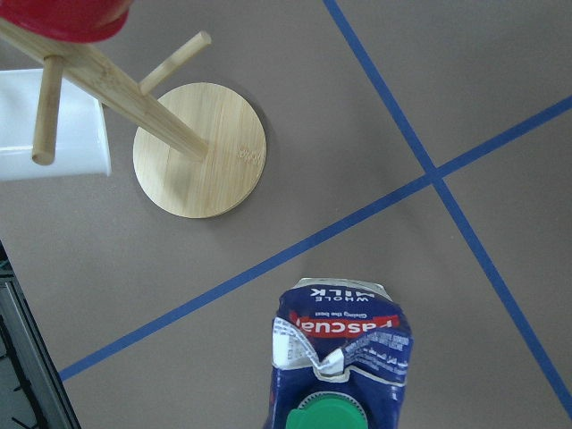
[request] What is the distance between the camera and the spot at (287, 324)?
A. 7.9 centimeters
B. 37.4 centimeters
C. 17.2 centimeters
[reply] C
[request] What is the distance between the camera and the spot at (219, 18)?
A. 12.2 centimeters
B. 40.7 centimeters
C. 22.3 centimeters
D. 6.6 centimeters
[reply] B
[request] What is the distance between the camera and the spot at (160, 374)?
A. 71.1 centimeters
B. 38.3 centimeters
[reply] B
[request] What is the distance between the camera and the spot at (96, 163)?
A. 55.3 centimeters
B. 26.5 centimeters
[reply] B
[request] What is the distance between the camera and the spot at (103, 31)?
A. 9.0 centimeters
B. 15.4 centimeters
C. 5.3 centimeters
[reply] B
